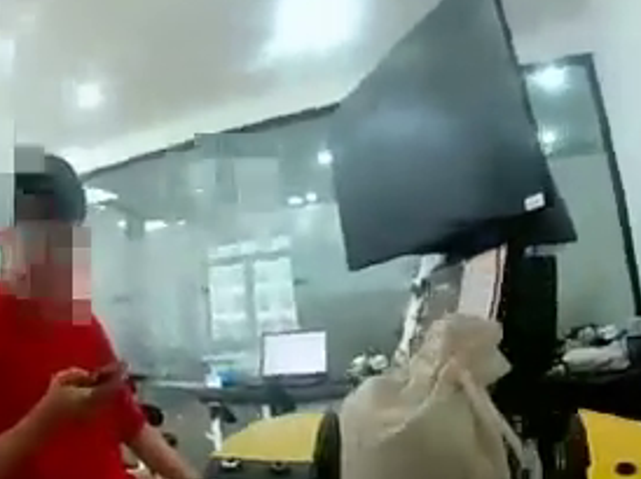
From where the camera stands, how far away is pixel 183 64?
8.296 ft

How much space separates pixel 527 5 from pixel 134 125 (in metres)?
2.534

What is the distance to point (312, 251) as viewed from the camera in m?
2.828

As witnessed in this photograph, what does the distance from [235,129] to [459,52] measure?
2.588 meters

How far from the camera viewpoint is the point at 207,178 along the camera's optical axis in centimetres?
321.0

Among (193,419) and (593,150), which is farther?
(193,419)

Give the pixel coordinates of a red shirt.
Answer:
[33,400]

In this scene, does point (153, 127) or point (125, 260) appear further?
point (125, 260)

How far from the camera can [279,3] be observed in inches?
81.88

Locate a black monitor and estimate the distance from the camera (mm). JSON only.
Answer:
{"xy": [443, 132], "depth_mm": 720}

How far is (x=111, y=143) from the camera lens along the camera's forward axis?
339.6 centimetres

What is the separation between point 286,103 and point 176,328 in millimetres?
1655

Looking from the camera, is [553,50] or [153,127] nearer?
[553,50]

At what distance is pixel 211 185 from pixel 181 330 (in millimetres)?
985

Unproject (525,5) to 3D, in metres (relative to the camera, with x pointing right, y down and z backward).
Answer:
(0.926, -1.116, -2.011)

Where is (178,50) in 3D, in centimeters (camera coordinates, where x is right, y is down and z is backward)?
(-78.9, -94.5, -240.2)

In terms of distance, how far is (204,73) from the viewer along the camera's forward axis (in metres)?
2.612

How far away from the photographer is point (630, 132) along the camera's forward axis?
1788 millimetres

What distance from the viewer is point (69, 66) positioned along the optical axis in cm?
246.1
